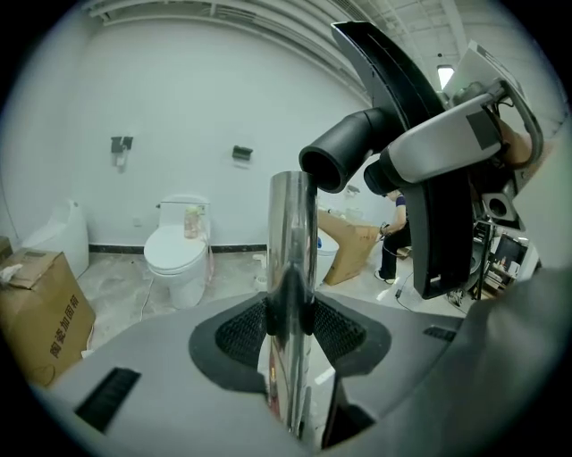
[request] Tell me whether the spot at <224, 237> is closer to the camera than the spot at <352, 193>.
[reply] yes
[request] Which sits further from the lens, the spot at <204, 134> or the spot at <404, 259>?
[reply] the spot at <404, 259>
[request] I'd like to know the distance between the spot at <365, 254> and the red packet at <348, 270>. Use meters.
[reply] I don't see a red packet.
